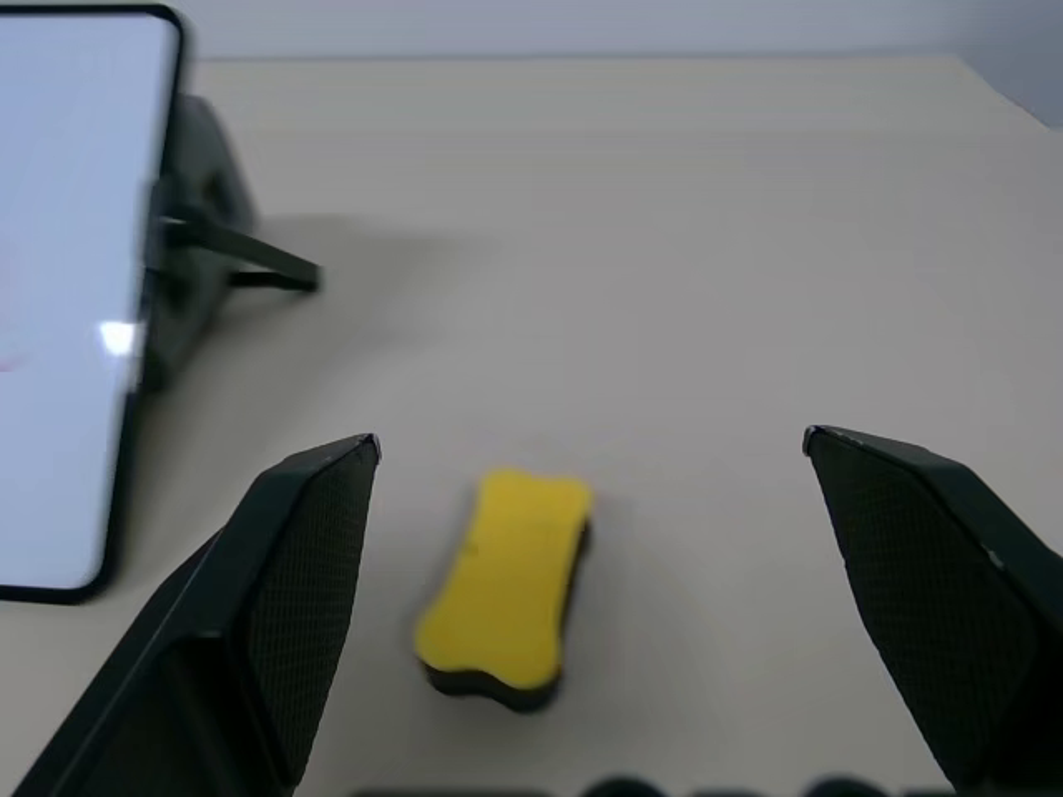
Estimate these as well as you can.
Question: Hey, how wide's the yellow eraser in centimetres? Just the number.
Answer: 3.3

Question: How long is it, the yellow eraser in centimetres? Just the number.
Answer: 6.3

Question: What's the distance from my viewpoint to the yellow eraser in centimetres? Just the number.
Answer: 16.8

